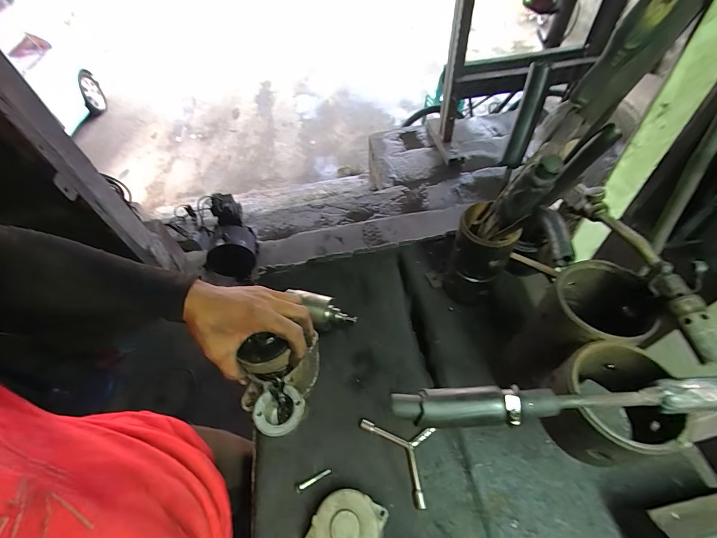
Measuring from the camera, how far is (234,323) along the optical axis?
0.386 m

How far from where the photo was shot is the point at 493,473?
44.0 cm

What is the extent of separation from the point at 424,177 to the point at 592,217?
2.240 meters

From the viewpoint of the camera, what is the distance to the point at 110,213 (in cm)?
127.0

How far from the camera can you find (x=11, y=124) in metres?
0.906

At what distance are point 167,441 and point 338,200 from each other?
2398 mm

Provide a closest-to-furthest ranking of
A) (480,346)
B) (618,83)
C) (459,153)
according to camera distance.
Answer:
(618,83)
(480,346)
(459,153)

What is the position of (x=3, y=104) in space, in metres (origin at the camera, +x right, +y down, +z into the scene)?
(-0.912, -0.424, 0.878)

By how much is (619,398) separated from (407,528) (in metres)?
0.306

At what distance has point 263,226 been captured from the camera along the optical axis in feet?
7.469

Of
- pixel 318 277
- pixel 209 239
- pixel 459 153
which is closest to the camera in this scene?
pixel 318 277

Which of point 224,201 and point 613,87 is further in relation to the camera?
point 224,201

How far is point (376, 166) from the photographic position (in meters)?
2.825

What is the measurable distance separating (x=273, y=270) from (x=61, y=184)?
2.799 feet

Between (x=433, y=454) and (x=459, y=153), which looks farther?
(x=459, y=153)

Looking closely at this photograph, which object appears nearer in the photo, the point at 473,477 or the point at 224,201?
the point at 473,477

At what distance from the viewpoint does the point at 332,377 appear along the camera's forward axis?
1.785 feet

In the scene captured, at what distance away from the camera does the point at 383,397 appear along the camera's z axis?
518 millimetres

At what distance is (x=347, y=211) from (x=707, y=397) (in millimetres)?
2184

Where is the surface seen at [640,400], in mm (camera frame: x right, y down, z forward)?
(213, 100, 258)

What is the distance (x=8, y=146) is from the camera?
36.54 inches

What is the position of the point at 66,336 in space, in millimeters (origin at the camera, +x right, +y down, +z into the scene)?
(-1183, 275, 1383)

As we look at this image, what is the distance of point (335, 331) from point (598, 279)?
384mm
